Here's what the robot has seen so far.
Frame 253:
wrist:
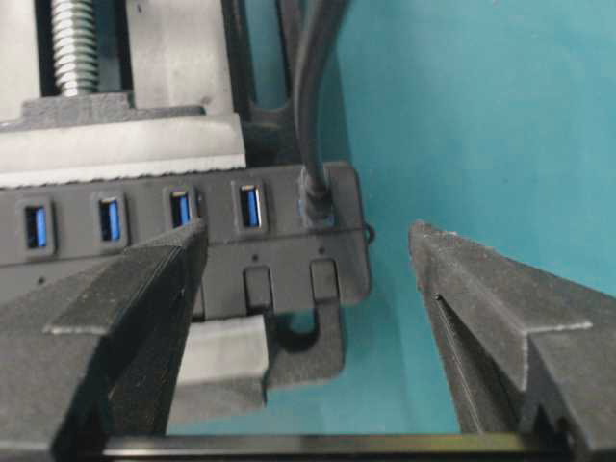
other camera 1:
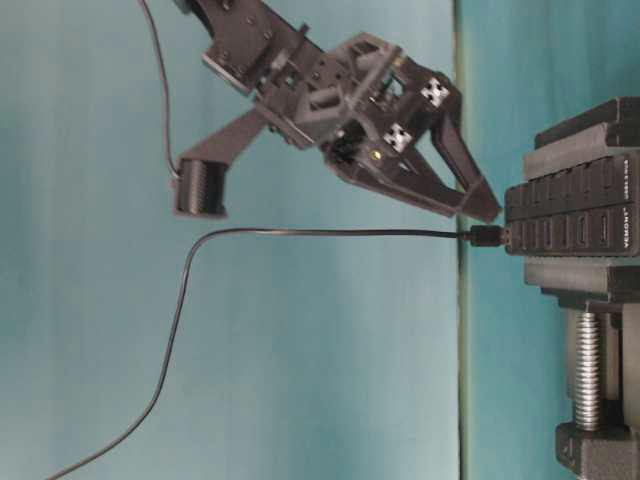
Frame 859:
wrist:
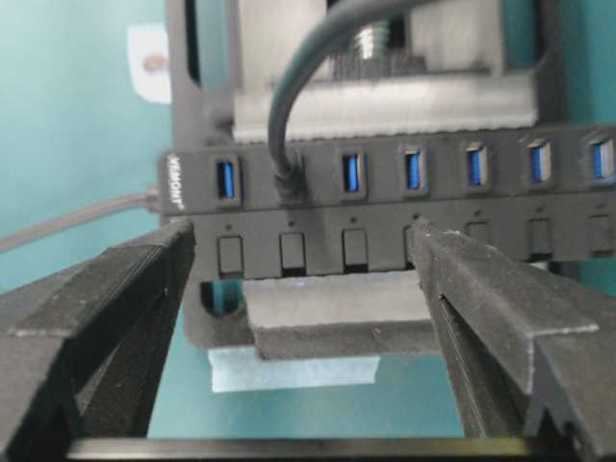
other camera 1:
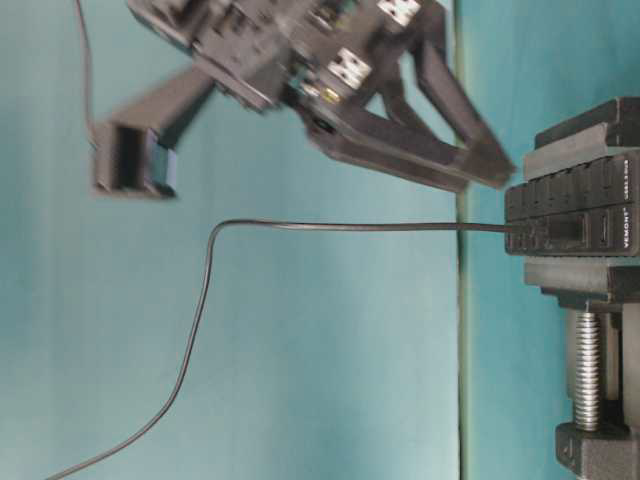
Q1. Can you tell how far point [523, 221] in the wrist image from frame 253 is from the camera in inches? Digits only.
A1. 10.1

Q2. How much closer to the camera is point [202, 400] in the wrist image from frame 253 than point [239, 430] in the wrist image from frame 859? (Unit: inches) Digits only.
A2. 2.8

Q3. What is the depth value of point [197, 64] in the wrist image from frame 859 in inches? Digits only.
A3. 10.3

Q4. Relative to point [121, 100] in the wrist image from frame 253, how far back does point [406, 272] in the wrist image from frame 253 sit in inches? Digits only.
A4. 2.1

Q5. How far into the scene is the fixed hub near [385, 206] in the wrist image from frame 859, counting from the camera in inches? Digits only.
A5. 8.1

